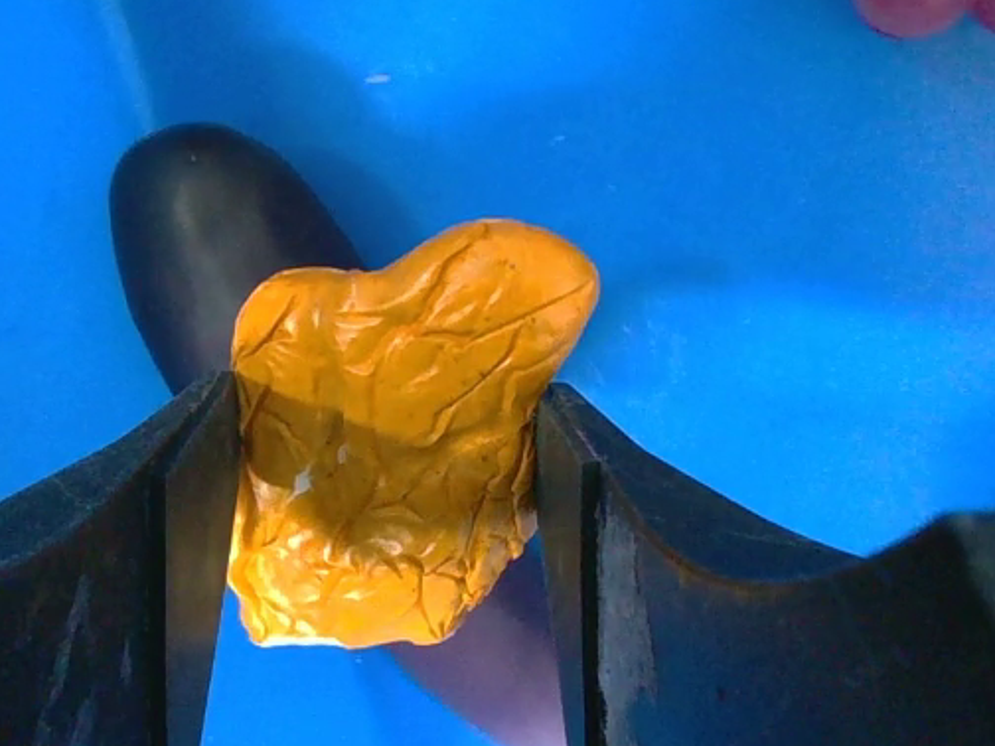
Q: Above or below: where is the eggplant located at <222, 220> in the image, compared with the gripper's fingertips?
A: above
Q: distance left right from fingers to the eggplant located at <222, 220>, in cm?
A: 3.2 cm left
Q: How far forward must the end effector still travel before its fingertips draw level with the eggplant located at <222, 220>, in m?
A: approx. 0.031 m
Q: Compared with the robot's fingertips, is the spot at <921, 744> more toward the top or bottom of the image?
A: bottom
